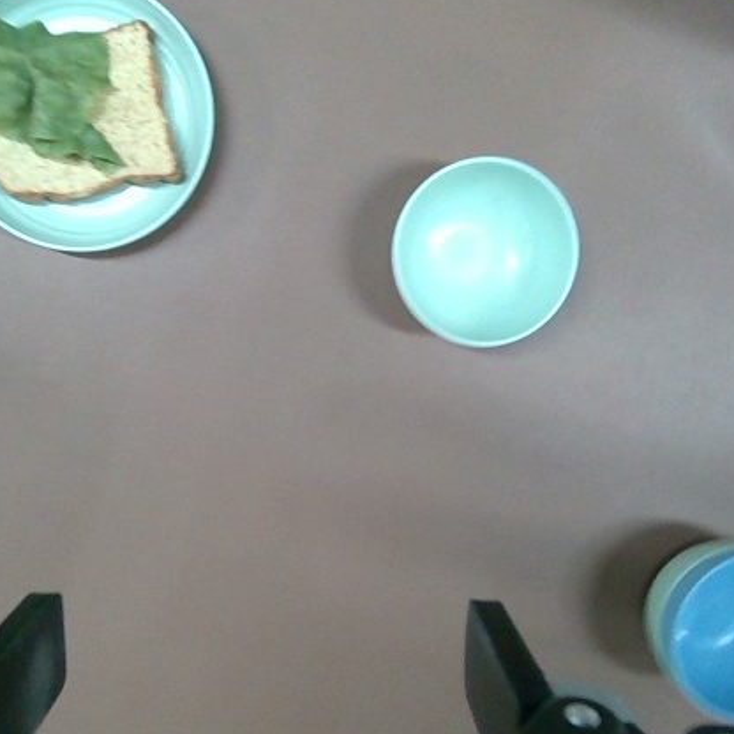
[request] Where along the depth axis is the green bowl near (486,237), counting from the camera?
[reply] 538mm
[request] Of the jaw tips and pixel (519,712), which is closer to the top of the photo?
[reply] the jaw tips
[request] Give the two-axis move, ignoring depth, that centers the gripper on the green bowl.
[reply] 149mm to the right; 140mm up
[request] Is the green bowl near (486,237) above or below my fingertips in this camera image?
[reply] above
